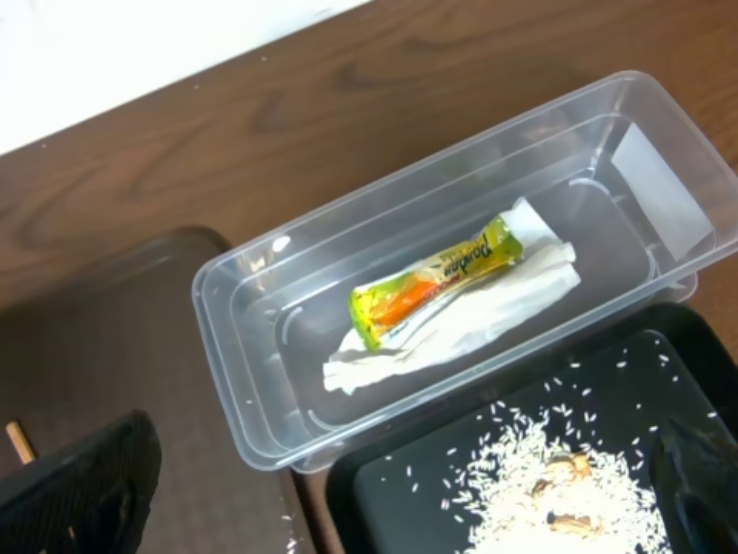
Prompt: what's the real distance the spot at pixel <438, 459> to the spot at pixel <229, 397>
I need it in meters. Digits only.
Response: 0.153

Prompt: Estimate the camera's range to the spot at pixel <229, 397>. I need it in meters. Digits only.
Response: 0.285

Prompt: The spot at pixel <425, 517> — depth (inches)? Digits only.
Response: 13.2

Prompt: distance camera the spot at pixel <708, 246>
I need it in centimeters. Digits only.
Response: 29.1

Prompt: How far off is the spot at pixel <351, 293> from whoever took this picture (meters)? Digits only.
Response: 0.357

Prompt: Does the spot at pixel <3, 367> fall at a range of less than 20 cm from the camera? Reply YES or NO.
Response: NO

